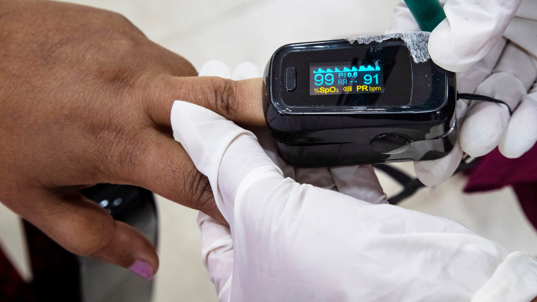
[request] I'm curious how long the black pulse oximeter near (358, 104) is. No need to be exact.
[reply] 59 millimetres
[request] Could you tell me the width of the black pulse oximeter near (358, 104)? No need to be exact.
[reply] 37 millimetres
